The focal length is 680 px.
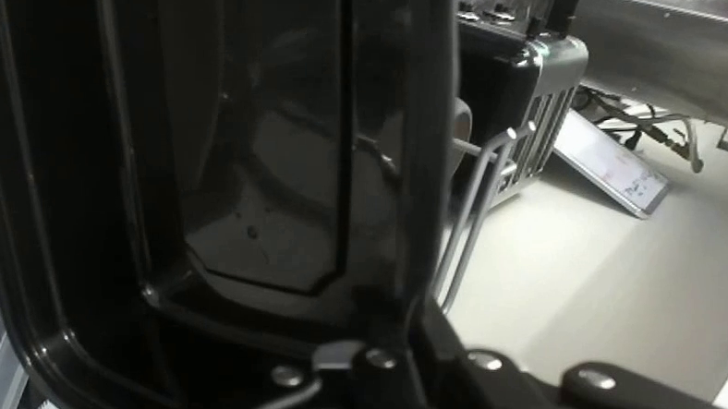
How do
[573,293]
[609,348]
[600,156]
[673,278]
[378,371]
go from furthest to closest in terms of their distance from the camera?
1. [600,156]
2. [673,278]
3. [573,293]
4. [609,348]
5. [378,371]

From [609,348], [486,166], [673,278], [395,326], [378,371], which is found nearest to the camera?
[378,371]

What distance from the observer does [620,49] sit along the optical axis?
1.567 meters

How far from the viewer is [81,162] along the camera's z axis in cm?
20.9

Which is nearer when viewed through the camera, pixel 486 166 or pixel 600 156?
pixel 486 166

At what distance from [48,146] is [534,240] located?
983 millimetres

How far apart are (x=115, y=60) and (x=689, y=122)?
1504mm

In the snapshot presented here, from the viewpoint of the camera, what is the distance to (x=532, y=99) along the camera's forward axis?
38.52 inches

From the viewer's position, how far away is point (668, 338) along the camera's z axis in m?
0.931

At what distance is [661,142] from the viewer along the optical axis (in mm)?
1787

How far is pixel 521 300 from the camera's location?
0.926m

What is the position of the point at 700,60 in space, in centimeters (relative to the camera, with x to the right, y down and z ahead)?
(65.8, -28.2, 146.7)

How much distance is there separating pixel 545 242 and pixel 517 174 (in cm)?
11.8

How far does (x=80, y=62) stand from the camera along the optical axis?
0.203 metres

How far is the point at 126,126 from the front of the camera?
0.216 metres

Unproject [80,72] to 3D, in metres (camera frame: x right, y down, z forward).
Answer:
(-0.088, -0.041, 0.204)

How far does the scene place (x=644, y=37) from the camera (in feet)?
4.997

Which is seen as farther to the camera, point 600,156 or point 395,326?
point 600,156

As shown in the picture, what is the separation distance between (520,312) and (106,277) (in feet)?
2.432

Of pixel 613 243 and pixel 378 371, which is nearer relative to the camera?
pixel 378 371

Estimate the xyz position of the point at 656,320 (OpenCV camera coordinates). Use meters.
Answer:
(0.389, 0.159, 0.965)

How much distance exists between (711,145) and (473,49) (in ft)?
2.951

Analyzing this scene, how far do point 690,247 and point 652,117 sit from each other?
495 mm
